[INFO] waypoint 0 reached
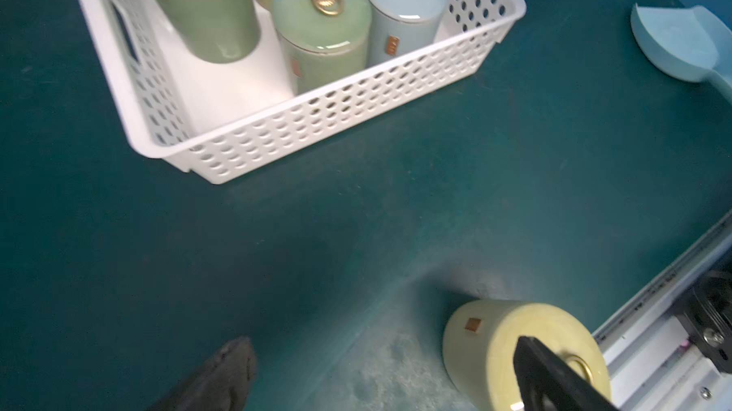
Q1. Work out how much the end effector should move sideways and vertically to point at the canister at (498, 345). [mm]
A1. right: 68, down: 64

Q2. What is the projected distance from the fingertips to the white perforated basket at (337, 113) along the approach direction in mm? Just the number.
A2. 185

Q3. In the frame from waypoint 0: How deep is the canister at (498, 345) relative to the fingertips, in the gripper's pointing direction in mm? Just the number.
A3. 45

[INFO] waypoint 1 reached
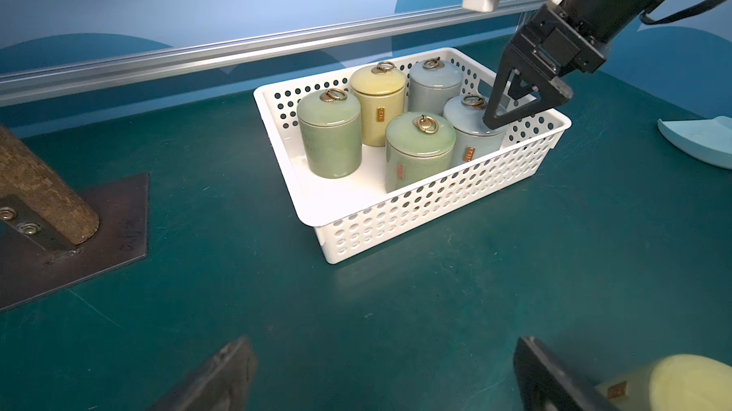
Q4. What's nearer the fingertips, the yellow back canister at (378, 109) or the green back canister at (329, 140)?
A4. green back canister

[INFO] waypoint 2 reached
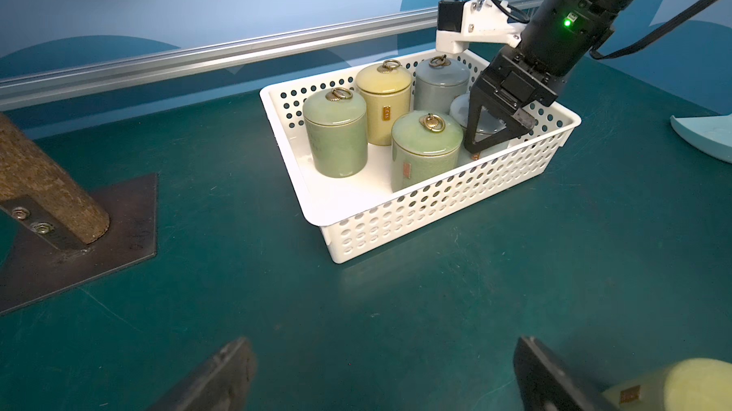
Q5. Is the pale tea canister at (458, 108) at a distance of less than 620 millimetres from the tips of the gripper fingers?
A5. yes

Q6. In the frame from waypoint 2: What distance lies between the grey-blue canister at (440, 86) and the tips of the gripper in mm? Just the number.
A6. 344

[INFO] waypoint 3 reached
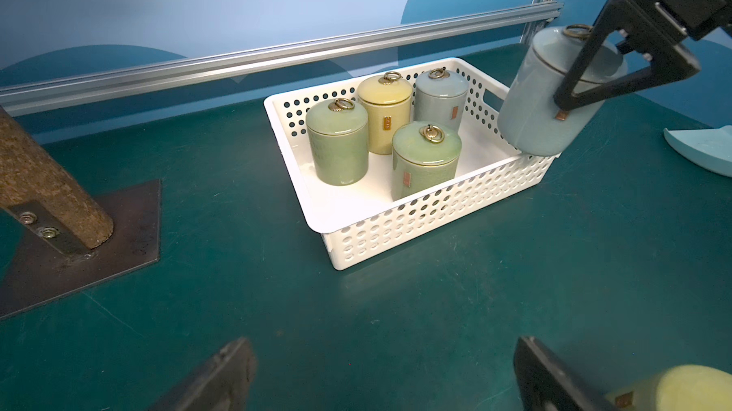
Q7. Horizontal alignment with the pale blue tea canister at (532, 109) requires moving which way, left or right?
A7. right

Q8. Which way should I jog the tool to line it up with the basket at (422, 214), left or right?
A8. right

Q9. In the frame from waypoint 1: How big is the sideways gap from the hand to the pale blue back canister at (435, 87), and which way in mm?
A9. right: 70

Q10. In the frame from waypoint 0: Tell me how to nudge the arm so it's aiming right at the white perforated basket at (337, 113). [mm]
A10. left: 42, up: 33

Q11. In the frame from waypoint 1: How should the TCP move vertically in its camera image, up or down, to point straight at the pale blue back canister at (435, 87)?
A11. up

